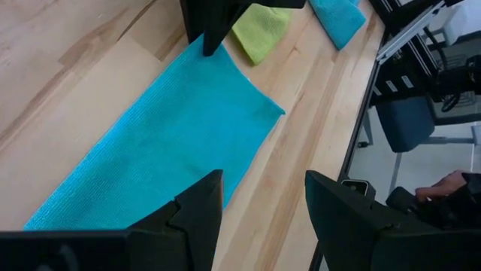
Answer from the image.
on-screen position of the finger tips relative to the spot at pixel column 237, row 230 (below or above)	Above.
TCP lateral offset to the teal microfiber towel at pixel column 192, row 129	Left by 7 cm.
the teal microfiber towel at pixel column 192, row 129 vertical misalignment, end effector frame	Down by 3 cm.
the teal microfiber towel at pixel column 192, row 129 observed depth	27 cm.
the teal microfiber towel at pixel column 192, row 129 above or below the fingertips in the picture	Above.
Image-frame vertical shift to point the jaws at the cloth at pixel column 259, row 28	Up.
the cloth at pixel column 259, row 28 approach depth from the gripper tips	27 cm.
